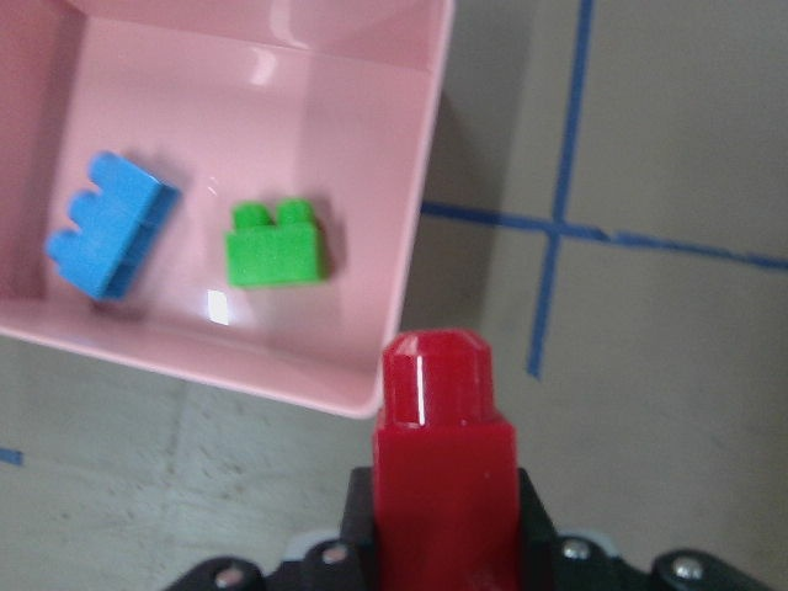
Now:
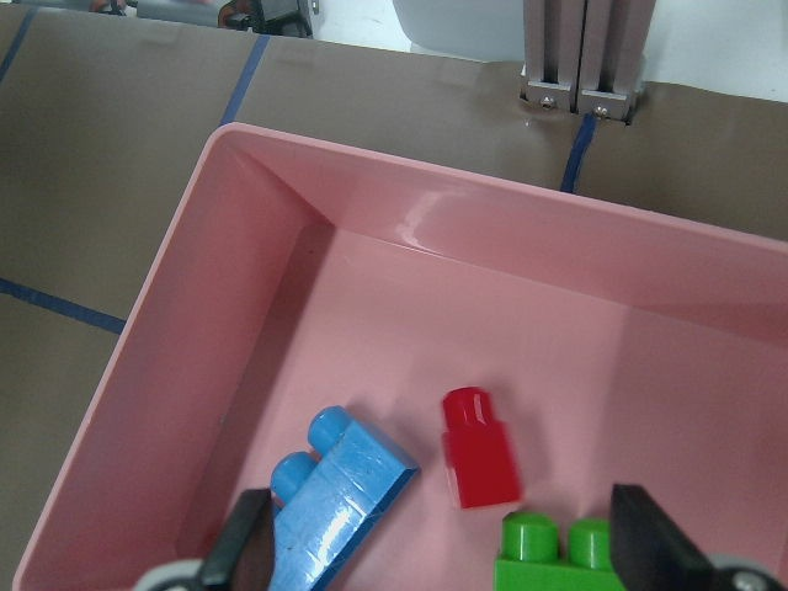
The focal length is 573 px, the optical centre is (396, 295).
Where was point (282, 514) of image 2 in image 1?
[75, 232]
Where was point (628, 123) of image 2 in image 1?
out of view
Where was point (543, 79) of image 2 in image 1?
out of view
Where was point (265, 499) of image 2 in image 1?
on the gripper
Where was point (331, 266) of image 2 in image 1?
[90, 49]
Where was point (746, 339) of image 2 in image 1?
[394, 64]
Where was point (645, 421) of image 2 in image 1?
[331, 133]
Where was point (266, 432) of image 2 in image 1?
[62, 188]
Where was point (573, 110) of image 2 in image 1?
out of view
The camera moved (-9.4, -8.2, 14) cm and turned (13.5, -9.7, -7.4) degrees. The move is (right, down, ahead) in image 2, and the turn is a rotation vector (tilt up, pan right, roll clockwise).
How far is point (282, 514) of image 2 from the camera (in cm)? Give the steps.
Match in image 1: (75, 232)
Lens distortion: small
Without the rotation = (75, 232) rotated by (-13.5, 9.7, 7.4) degrees = (195, 335)
Disparity in y = 335 - 514 = -179 px
Pixels from centre = 335 - 295 = 40 px
Depth = (focal length * move down - pixels from centre * move ahead) / disparity = (573 * (-8.2) - 40 * 14) / (-179) = (-4698.6 - 560) / (-179) = -5258.6 / (-179) = 29.4 cm
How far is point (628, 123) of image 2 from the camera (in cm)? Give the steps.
Match in image 1: out of view, so can't triangulate
Depth by eye ~ 34.0 cm
